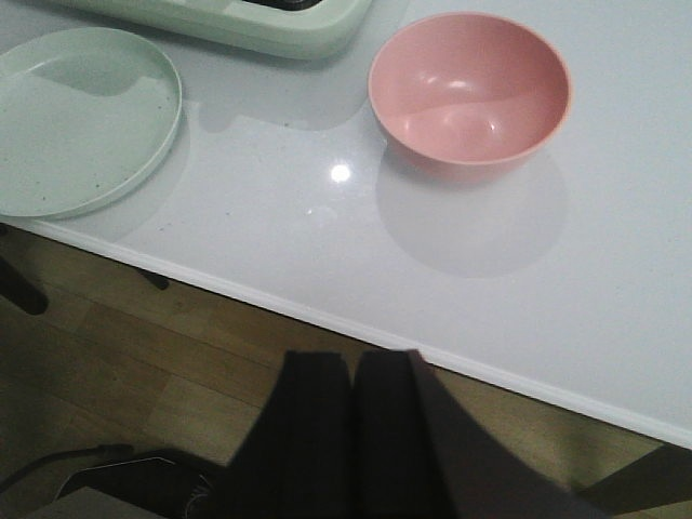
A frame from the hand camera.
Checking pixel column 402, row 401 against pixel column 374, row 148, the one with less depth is pixel column 402, row 401.
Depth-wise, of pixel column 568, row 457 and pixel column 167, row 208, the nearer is pixel column 167, row 208.
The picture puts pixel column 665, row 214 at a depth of 372 mm.
